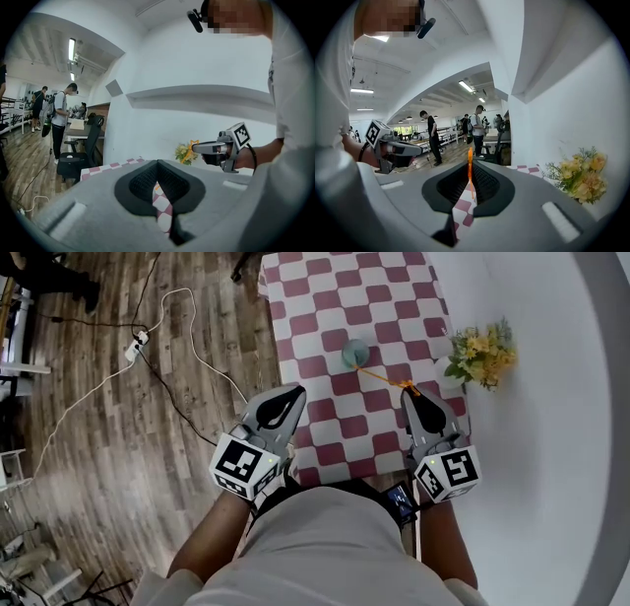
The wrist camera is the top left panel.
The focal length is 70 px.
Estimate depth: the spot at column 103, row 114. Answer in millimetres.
1881mm.
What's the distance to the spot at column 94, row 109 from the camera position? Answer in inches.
104.9in.
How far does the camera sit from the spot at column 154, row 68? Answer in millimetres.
661mm.
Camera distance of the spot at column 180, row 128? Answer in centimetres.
63.1cm.
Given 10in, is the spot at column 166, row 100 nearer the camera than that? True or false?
False.
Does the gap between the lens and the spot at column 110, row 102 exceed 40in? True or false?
True.
